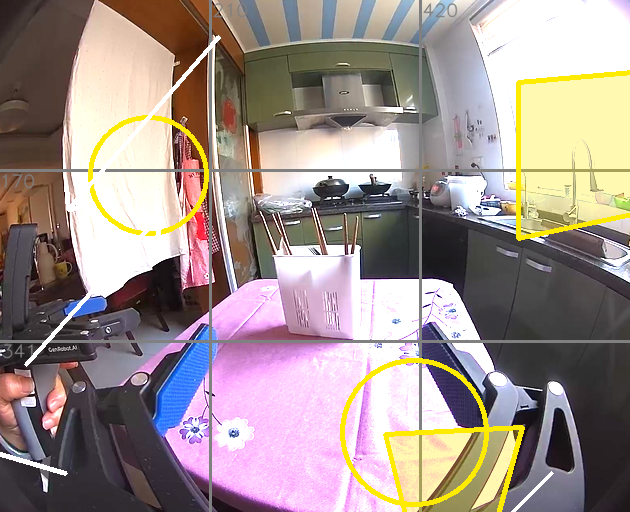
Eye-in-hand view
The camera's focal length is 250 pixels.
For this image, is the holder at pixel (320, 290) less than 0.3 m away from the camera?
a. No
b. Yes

a

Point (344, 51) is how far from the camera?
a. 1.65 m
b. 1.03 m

a

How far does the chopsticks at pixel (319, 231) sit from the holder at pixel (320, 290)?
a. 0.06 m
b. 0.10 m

b

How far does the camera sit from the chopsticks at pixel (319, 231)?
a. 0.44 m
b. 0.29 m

a

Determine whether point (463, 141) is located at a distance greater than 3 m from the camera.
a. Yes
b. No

b

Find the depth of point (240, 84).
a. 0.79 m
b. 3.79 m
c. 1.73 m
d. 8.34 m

c

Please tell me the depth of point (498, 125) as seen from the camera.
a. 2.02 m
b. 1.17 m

b

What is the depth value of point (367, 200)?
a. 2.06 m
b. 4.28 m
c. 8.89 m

a

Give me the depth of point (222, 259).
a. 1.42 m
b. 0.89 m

a

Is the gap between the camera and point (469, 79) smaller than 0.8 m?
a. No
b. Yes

a

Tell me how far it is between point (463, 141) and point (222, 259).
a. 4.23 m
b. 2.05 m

b

